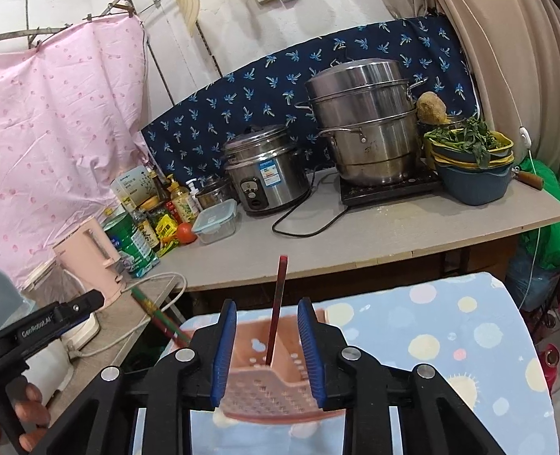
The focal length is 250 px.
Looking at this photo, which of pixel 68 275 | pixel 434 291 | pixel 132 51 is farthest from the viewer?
pixel 132 51

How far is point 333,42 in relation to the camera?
2.377 ft

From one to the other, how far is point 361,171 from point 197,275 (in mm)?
508

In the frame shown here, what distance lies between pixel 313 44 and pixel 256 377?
3.250 feet

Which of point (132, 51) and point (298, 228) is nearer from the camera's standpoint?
point (298, 228)

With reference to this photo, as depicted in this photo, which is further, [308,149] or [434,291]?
[308,149]

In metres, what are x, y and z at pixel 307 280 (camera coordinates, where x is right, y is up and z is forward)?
(0.059, -0.113, 0.533)

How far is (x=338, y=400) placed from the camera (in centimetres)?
6.0

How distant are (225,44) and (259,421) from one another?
4.118 ft

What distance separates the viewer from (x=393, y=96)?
1.613ft

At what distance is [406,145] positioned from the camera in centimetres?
55.2

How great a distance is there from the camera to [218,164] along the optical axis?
1.104m

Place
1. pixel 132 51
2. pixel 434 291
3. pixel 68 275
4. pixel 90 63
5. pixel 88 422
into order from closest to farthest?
1. pixel 88 422
2. pixel 434 291
3. pixel 68 275
4. pixel 90 63
5. pixel 132 51

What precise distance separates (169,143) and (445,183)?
1113 mm

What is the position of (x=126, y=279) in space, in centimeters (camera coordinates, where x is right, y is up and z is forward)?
(-51.3, -16.7, 72.0)

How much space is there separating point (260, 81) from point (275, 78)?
0.188 feet

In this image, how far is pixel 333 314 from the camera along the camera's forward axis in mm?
410

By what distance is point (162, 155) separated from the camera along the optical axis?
110.5cm

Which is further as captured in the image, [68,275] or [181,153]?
[181,153]

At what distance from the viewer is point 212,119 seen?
969 millimetres

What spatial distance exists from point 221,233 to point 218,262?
5.26 inches

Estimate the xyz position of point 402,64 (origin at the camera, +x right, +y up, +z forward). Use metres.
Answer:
(0.461, 0.616, 0.713)

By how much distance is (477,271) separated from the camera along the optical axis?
53.8cm
